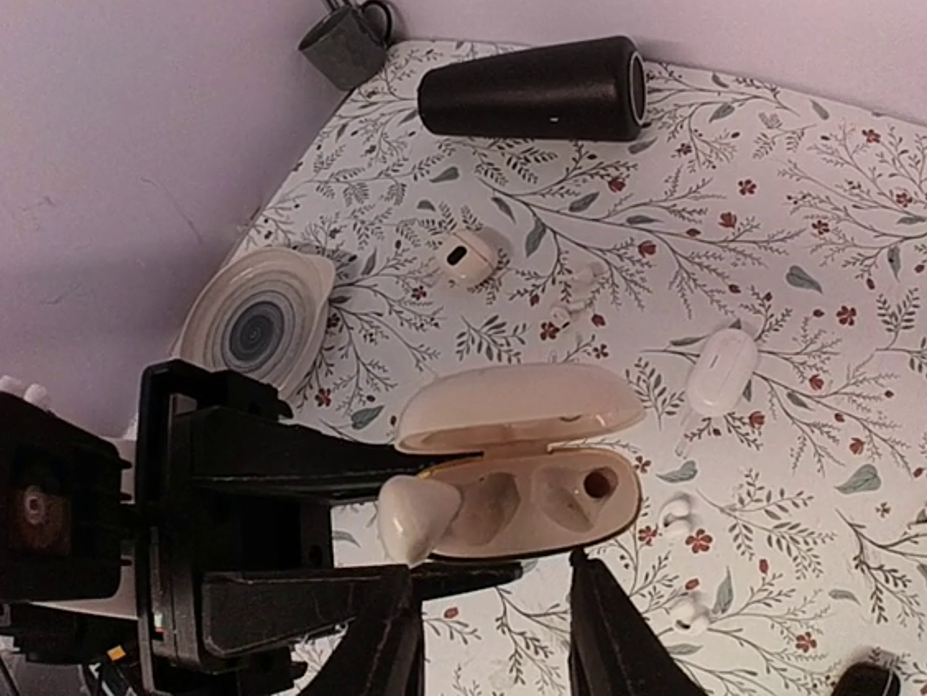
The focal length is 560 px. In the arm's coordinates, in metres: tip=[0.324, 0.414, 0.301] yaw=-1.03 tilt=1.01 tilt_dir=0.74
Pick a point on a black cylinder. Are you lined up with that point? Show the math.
Black cylinder: at (571, 91)
Going straight down, the gripper lands at: (628, 586)
Offset right in the picture: about 0.012 m, ignoring height (the point only appears left of the landing spot because of the viewpoint)
Offset up in the picture: about 0.380 m
Picture right, in the arm's axes = (cos(yaw), sin(yaw)) = (cos(-1.03), sin(-1.03)) = (0.515, -0.857)
Picture up, in the arm's axes = (-sin(yaw), cos(yaw)) = (0.857, 0.515)
Move = offset right * picture right + offset up * picture up = 0.012 * (0.515, -0.857) + 0.380 * (0.857, 0.515) = (0.332, 0.185) m
New position = tip + move = (0.324, 0.414) + (0.332, 0.185) = (0.656, 0.599) m
Length of the move = sqrt(0.332^2 + 0.185^2) = 0.380 m
Lined up (within 0.02 m)? 0.380 >= 0.02, so no
